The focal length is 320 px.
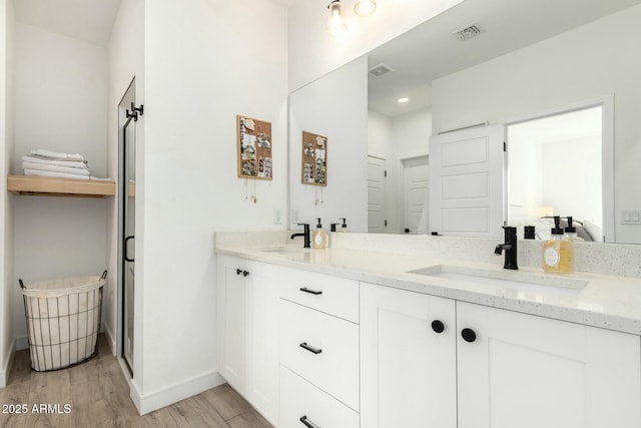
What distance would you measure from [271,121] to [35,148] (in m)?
2.12

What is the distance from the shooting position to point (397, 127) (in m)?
1.74

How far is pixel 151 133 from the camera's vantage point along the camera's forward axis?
1782 mm

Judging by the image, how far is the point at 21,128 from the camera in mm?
2658

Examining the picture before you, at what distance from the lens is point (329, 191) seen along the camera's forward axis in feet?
7.30

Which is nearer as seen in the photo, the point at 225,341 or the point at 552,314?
the point at 552,314

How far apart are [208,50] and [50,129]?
185 cm

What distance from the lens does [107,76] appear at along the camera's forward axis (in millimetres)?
3037

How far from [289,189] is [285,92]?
74cm

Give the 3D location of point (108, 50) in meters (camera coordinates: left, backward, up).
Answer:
(2.01, -3.01, 1.55)

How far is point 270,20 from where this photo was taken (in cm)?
235

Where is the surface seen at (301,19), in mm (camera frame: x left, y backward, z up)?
(135, -2320, 1419)

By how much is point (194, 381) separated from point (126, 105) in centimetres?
198

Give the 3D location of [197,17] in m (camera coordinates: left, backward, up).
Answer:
(0.76, -1.97, 1.22)

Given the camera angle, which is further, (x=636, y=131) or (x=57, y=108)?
(x=57, y=108)

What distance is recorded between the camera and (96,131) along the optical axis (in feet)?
9.85

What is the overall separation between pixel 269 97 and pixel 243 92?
211 millimetres

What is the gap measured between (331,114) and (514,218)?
1.34 m

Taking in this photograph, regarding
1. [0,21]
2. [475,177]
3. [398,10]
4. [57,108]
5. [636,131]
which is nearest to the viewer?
[636,131]

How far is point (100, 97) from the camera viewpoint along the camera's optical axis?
9.93ft

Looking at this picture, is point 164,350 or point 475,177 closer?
point 475,177

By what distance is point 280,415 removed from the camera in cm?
146

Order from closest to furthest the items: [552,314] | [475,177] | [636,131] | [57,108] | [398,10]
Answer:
1. [552,314]
2. [636,131]
3. [475,177]
4. [398,10]
5. [57,108]
